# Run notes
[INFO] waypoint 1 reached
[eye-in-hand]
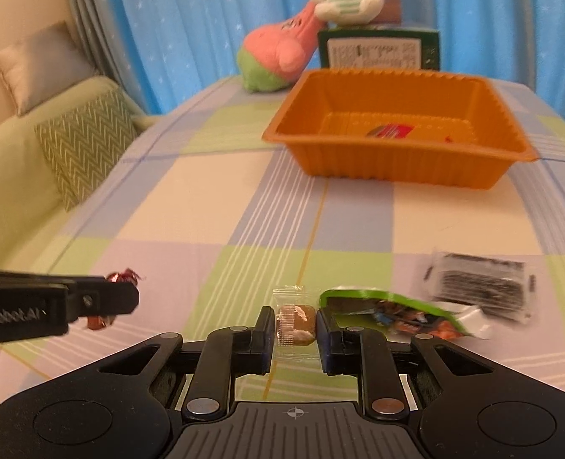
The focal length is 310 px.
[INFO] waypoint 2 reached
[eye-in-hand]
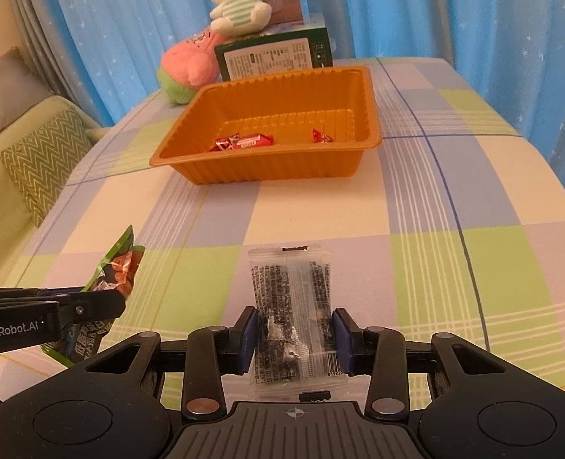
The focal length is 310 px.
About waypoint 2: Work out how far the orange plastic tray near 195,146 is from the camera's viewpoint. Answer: 17.1 in
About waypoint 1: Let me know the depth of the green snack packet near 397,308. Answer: 7.0 in
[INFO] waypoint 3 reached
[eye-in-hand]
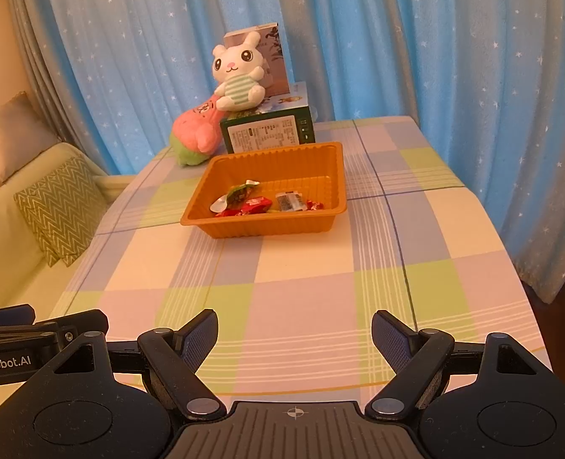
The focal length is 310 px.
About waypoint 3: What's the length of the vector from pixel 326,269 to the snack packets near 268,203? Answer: 6.2 in
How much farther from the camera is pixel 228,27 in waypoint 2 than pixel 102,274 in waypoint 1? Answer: 7.5 in
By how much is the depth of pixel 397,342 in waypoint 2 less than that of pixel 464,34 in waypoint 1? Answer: 20.8 in
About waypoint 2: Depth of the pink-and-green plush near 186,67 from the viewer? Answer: 22.4 in
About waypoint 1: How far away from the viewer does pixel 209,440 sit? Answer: 1.8 in
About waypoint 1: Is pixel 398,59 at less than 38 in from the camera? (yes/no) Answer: yes
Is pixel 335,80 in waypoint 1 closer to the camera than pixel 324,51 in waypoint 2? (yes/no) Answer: yes
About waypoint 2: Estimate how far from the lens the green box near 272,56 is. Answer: 19.6 in
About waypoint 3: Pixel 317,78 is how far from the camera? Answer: 32.8 in
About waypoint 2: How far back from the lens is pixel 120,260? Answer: 7.9 in
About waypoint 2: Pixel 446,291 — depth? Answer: 9.3 in
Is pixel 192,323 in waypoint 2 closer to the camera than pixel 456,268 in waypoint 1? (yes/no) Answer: no
